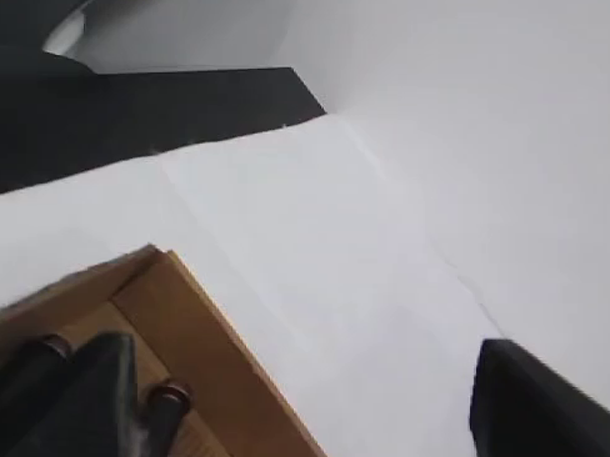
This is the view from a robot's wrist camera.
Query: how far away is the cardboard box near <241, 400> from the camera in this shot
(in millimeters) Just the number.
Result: 291
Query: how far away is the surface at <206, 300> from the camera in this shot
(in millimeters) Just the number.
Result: 289
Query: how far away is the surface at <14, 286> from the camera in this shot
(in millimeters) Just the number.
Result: 262
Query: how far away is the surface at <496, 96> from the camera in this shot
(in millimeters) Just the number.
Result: 662
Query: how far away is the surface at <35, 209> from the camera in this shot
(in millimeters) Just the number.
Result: 297
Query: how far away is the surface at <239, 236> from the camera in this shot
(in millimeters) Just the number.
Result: 423
